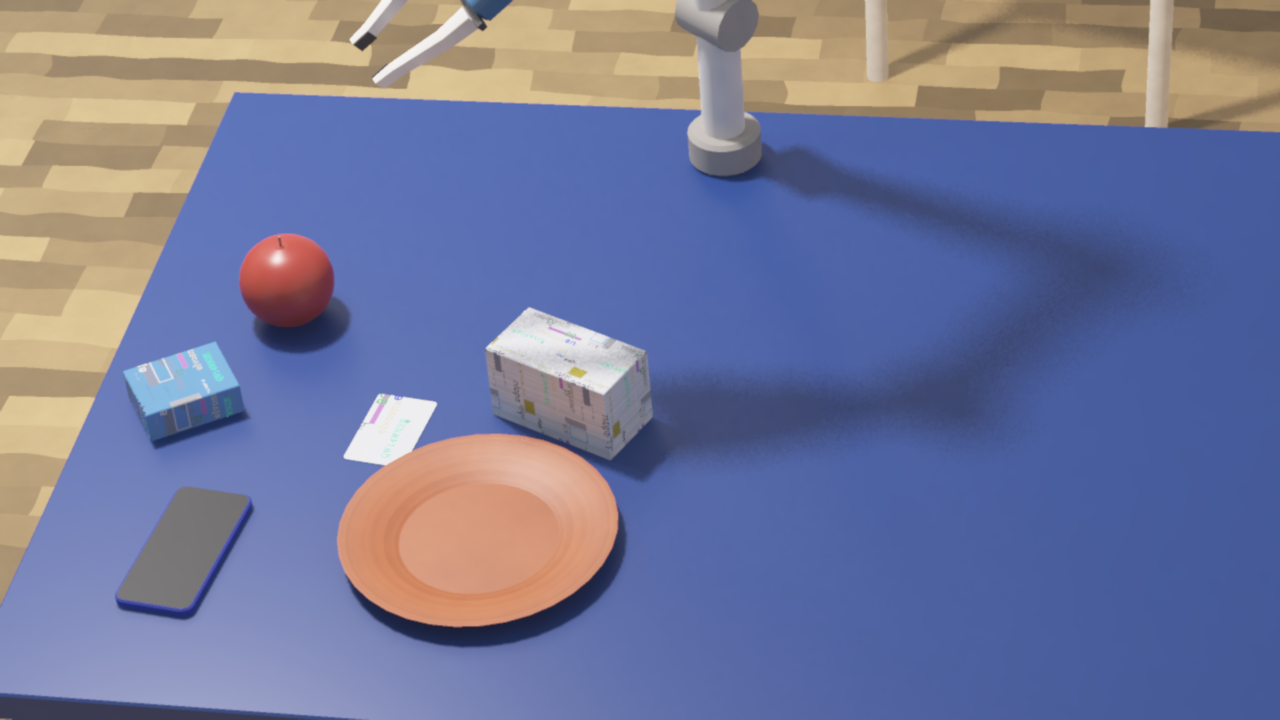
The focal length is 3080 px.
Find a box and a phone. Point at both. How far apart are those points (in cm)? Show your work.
Box: at (183, 391), depth ~ 263.3 cm
Phone: at (184, 551), depth ~ 250.9 cm
Gap in the image plane ~ 13.1 cm
Depth gap = 263.3 - 250.9 = 12.4 cm
Total distance = sqrt(gap in the image plane**2 + depth gap**2) = sqrt(13.1**2 + 12.4**2) = 18.0 cm
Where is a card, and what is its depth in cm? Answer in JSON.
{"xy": [390, 429], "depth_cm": 262.0}
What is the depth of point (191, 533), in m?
2.525
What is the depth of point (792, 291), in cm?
272.8
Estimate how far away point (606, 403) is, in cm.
253.2
